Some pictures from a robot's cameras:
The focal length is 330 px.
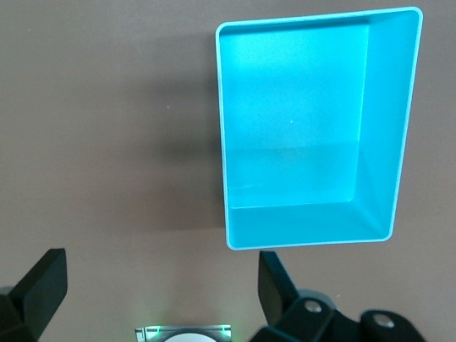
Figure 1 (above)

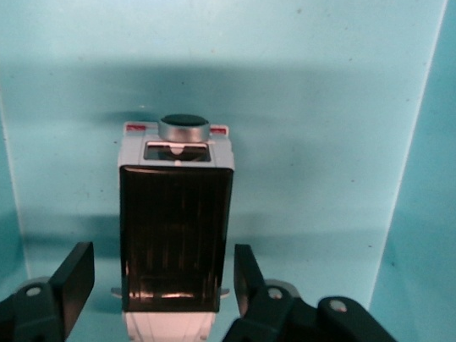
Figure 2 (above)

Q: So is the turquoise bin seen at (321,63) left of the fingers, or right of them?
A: right
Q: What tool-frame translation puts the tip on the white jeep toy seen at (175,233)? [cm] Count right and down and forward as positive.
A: 0.6, -2.6, -3.1
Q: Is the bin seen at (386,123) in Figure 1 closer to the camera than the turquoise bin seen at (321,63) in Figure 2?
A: no
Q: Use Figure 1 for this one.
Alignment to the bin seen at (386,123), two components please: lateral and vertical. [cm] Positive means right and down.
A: 29.2, -4.9
